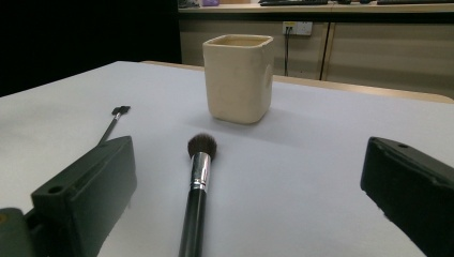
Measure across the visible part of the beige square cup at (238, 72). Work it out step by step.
Actual size ≈ 13.3 cm
Opposite edges: (238, 34), (238, 122)
Size in the image = 122 − 34 = 88 px
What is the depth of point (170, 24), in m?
1.36
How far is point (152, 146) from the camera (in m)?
0.30
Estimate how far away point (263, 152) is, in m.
0.27
